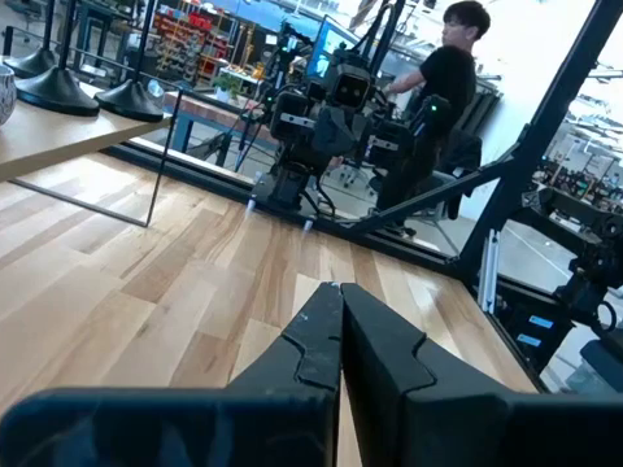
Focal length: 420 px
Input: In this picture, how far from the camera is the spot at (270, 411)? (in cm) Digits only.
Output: 3.5
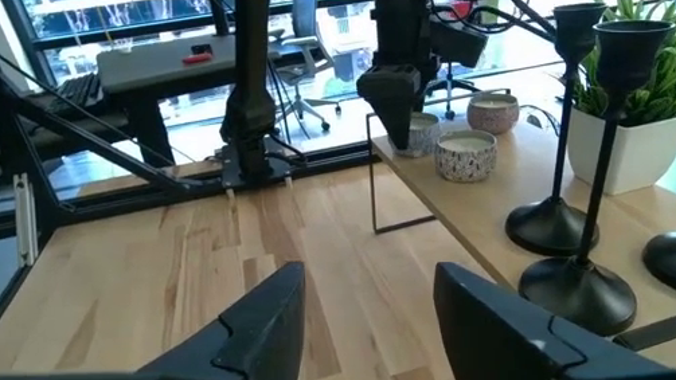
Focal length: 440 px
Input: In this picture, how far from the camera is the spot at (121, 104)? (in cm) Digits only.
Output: 109.8
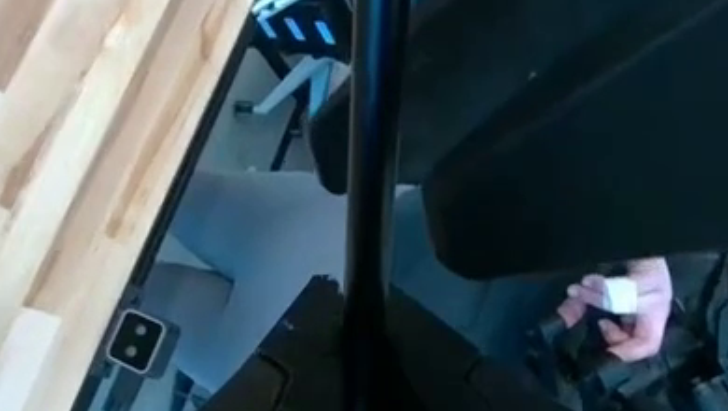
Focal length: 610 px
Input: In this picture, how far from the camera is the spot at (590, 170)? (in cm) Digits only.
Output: 6.6
